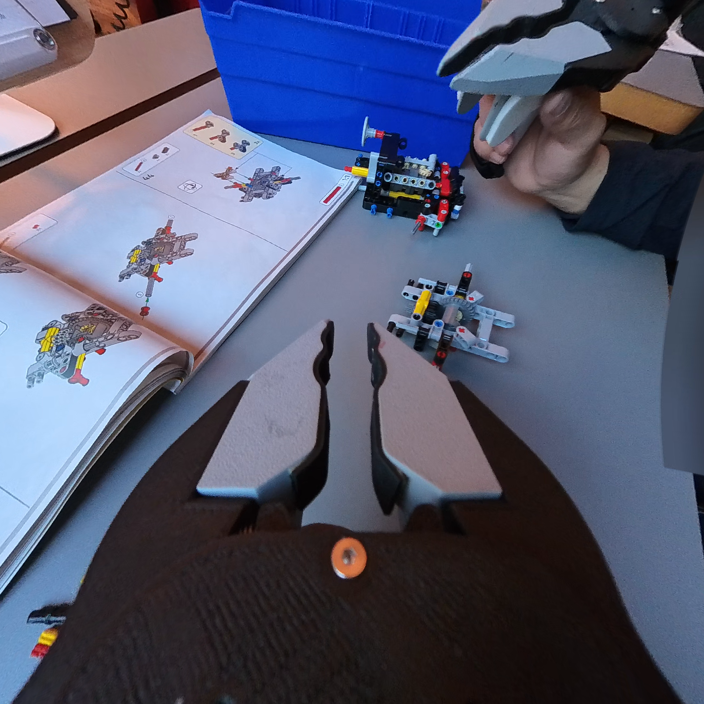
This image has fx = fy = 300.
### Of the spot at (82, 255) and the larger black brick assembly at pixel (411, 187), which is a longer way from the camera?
The larger black brick assembly at pixel (411, 187).

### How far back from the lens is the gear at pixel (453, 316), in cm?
I'd estimate 21.2 cm.

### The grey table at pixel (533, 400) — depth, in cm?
Close to 21.6 cm.

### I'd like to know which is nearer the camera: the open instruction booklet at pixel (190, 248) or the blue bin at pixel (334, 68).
The open instruction booklet sits closer.

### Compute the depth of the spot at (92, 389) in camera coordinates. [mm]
It's 148 mm away.

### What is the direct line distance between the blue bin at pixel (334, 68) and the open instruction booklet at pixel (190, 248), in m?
It's about 0.218 m.

